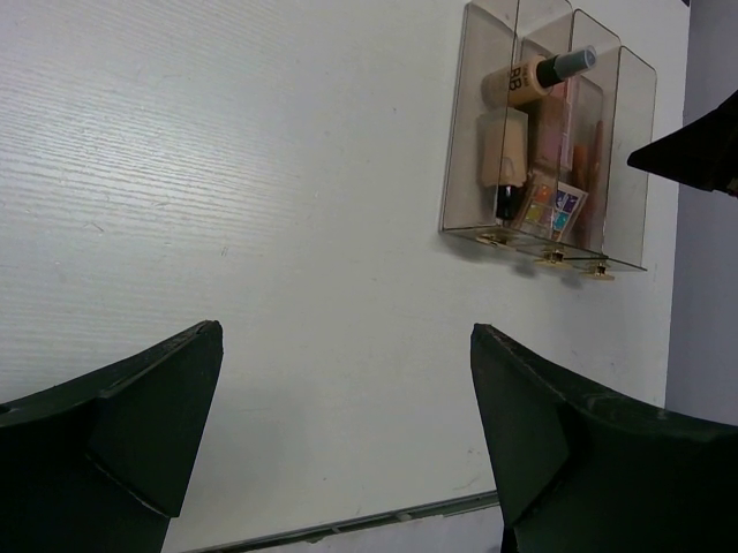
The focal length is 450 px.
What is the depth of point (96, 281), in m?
0.267
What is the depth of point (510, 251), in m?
0.460
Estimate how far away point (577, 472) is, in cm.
7.6
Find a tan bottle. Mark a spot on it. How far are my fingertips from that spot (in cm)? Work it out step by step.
Where the fingertips would meet: pixel (344, 332), depth ≈ 14.9 cm
Tan bottle: pixel (532, 80), depth ≈ 39.2 cm
Ahead = object depth - fingertip depth = 39.2 - 14.9 = 24.3 cm
Right of the fingertips ≈ 15.5 cm
Down from the fingertips ≈ -19.2 cm
Total distance = √(ahead² + right² + down²) = √(24.3² + 15.5² + (-19.2)²) = 34.6 cm
